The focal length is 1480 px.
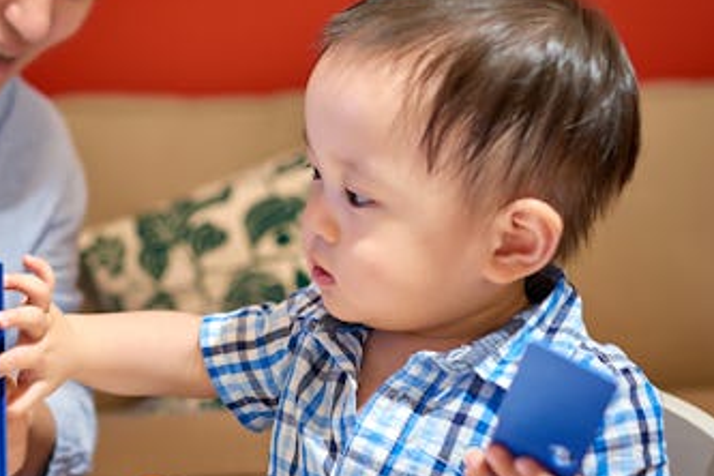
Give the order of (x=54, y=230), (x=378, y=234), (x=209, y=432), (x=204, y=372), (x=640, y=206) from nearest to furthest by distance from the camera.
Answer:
(x=378, y=234), (x=204, y=372), (x=54, y=230), (x=209, y=432), (x=640, y=206)

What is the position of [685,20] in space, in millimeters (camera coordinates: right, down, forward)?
(634, -423, 2935)

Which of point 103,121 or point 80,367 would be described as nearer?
point 80,367

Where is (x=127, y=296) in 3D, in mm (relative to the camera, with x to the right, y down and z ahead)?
(-350, 91, 2244)

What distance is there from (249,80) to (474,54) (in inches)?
74.1

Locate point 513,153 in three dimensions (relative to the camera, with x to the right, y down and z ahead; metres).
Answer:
(0.10, -0.06, 1.01)

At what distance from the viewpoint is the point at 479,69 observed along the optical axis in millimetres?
992

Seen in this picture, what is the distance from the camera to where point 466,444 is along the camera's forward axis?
100cm

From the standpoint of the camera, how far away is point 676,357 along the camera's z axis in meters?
2.45

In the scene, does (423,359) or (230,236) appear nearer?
(423,359)

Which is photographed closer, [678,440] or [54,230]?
[678,440]

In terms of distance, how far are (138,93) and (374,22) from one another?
1.83 metres

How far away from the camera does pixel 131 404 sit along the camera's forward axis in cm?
229

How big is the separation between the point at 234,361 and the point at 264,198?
1.16 metres

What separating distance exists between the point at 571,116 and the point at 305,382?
0.28m

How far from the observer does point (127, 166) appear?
2.48 meters

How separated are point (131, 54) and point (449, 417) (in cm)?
194

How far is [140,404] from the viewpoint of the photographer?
2.28 metres

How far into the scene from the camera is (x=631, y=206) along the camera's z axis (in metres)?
2.48

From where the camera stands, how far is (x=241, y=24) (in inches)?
112

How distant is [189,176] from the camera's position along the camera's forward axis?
2488 mm

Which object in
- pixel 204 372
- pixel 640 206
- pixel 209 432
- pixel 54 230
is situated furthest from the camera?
pixel 640 206

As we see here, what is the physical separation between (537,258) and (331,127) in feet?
0.54
